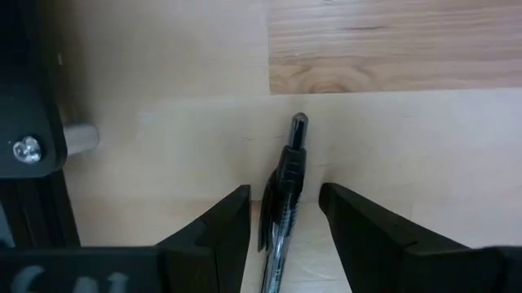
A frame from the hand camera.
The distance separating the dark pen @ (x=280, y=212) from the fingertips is 0.9 cm.
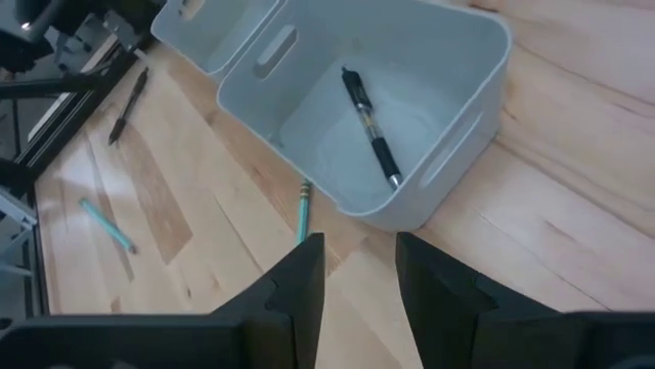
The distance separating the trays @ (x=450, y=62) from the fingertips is 18.8 cm.
